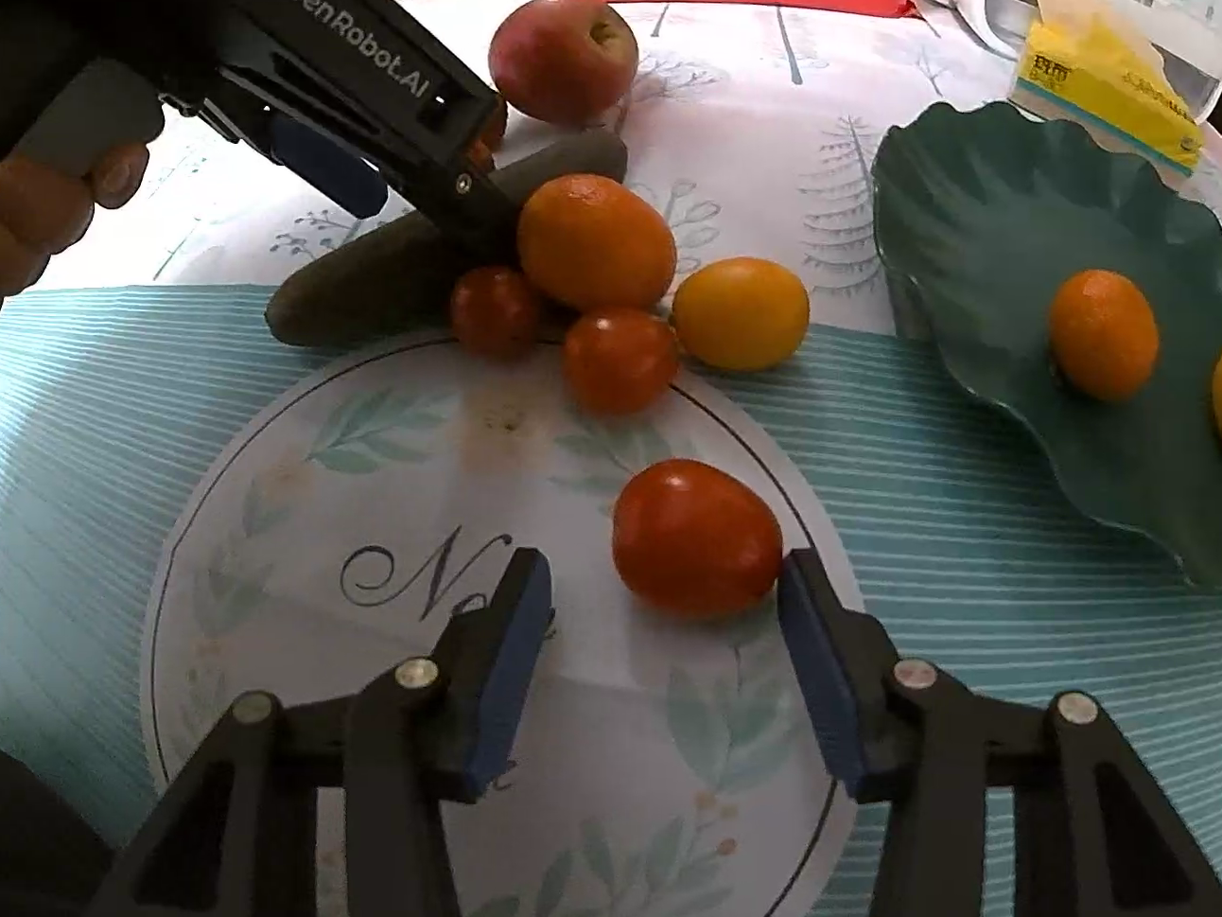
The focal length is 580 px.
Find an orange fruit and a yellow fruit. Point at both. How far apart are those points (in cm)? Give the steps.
Orange fruit: at (595, 248), depth ≈ 14.1 cm
Yellow fruit: at (742, 312), depth ≈ 14.1 cm
Offset across the image ≈ 4.0 cm
Depth offset = 14.1 − 14.1 = 0.0 cm
Distance = √(offset across the image² + depth offset²) = √(4.0² + 0.0²) = 4.0 cm
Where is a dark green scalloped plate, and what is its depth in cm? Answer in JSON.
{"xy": [994, 205], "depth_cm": 20.3}
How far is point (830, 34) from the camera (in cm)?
32.4
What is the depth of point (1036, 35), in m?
0.248
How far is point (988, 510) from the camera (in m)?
0.137
